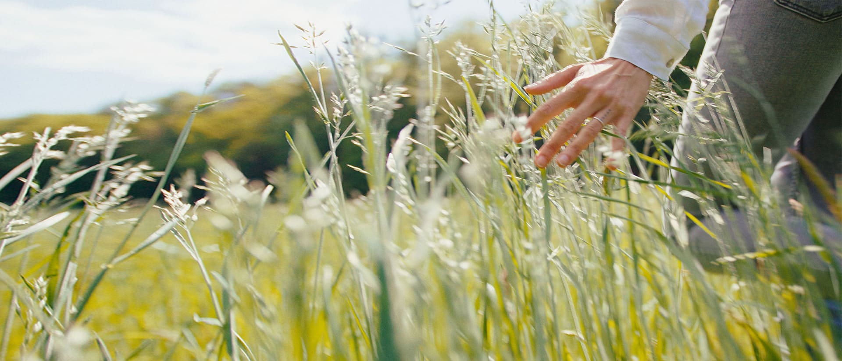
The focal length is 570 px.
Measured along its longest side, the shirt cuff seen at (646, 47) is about 90mm.
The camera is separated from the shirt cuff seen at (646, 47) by 714mm.
